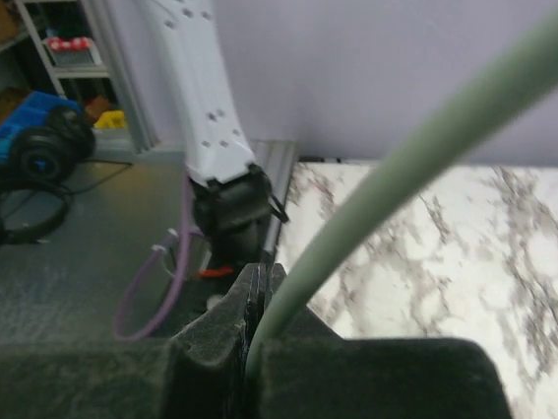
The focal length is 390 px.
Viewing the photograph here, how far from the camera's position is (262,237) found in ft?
1.740

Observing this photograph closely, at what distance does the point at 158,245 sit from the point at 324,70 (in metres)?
0.384

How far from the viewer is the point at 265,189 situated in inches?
17.16

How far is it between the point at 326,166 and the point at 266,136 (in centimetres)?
14.3

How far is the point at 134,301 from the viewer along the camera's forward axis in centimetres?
47.8

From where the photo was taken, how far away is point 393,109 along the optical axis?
66.3cm

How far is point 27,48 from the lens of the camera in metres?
2.358

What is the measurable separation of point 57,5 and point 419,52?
2.195 meters

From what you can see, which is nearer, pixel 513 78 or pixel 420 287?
pixel 513 78

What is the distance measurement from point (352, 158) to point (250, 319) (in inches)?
26.50

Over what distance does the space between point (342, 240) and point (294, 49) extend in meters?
0.626

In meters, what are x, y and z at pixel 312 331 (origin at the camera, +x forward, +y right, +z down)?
(0.080, 0.007, 0.025)

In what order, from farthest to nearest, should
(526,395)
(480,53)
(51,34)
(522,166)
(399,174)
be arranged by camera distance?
(51,34) > (522,166) > (480,53) > (526,395) > (399,174)

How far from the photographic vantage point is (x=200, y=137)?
38.2cm

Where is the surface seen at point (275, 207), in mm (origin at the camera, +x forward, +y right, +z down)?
(563, -6, -3)

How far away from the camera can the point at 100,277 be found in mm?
513

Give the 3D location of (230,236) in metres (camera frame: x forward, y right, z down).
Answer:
(0.460, -0.057, 0.032)

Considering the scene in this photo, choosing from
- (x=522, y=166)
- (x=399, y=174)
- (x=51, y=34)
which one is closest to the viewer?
(x=399, y=174)

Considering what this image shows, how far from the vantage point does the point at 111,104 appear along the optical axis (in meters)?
2.326

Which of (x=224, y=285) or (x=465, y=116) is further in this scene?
(x=224, y=285)

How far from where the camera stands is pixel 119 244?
55.8cm

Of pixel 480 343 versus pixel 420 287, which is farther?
pixel 420 287

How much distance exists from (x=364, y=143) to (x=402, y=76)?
0.443 ft
